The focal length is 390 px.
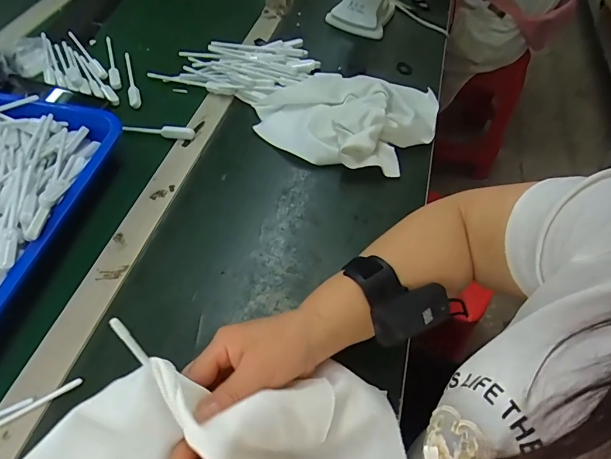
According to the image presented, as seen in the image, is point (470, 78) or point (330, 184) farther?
point (470, 78)

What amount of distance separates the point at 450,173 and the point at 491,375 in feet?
4.357

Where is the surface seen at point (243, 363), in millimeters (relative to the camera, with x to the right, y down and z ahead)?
(-47, 101, 296)

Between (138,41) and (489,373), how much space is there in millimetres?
720

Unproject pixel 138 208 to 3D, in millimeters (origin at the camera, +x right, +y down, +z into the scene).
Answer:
(-196, -24, 462)

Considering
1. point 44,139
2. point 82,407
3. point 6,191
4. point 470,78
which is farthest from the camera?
point 470,78

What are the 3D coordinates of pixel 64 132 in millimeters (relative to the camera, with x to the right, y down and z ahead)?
(-307, -124, 501)

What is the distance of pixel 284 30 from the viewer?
2.334 ft

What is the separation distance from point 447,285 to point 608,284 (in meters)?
0.147

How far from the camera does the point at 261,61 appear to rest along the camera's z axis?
0.603 m

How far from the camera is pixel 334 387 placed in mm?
321

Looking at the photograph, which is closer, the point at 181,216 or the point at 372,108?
the point at 181,216

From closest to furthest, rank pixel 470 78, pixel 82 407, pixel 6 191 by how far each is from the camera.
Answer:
pixel 82 407 → pixel 6 191 → pixel 470 78

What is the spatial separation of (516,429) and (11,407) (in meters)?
0.395

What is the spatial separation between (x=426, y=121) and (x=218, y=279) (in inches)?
14.15

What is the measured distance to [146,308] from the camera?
389 mm

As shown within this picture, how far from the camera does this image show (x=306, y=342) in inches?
12.29

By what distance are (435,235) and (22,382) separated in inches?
15.64

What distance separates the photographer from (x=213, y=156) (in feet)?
1.678

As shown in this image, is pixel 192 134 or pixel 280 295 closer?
pixel 280 295

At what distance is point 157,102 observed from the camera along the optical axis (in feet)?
1.930

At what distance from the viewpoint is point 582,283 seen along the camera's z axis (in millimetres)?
247

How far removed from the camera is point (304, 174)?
0.504 meters
